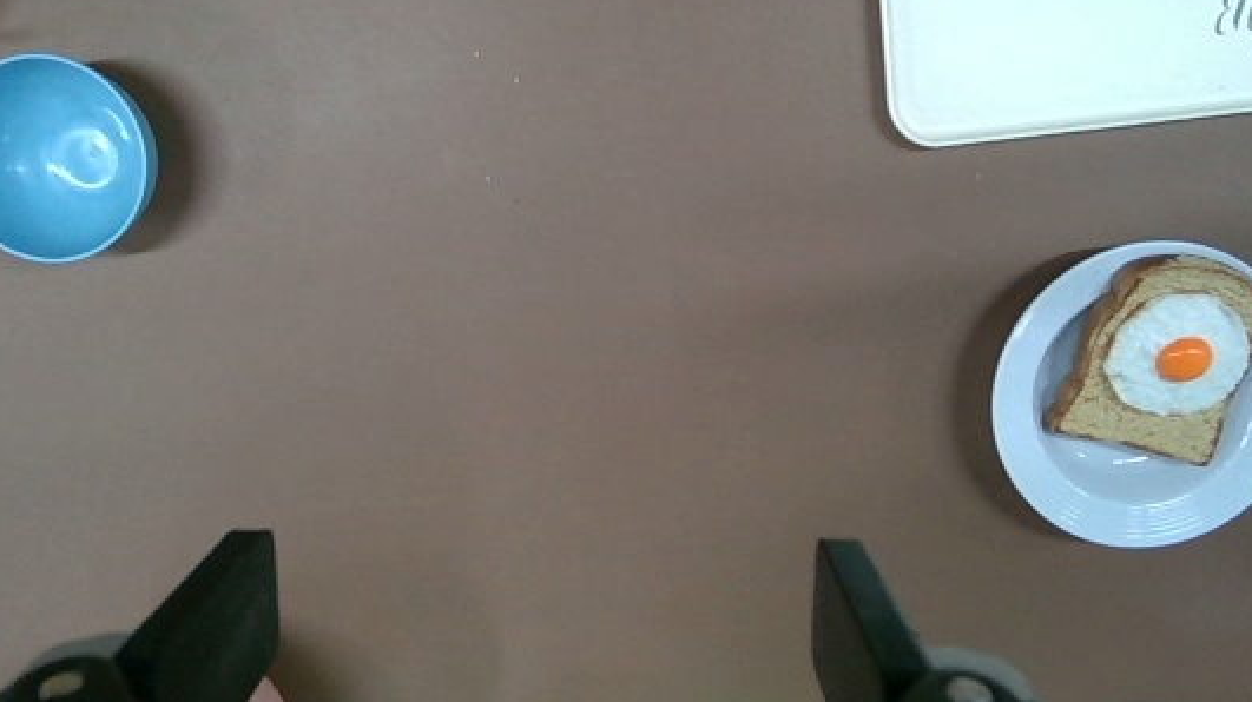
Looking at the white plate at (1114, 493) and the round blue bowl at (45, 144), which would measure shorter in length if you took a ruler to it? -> the round blue bowl
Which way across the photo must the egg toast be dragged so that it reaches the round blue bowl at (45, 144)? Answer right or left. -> left
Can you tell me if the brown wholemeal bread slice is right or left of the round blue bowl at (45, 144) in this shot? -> right
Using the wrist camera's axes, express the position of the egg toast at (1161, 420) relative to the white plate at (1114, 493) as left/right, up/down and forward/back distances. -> right by 2.1 centimetres, up by 5.6 centimetres, back by 2.1 centimetres
